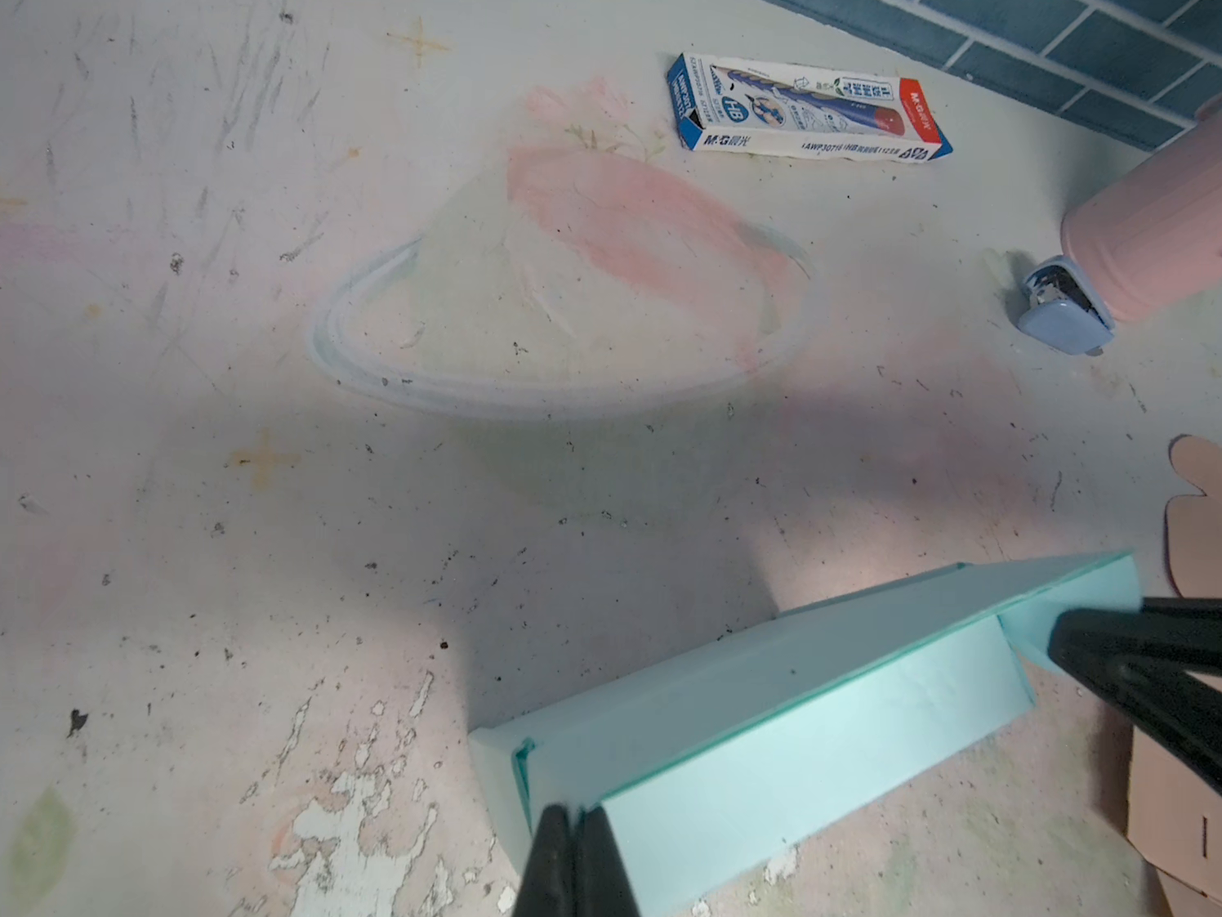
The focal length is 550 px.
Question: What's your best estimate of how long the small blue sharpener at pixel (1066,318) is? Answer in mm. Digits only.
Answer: 62

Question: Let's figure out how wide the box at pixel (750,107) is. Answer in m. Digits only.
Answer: 0.057

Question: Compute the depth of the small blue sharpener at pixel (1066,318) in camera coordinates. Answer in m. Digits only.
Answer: 0.350

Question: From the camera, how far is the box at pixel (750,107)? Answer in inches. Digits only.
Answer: 12.6

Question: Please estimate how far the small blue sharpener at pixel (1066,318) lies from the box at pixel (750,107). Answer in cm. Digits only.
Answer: 23.7

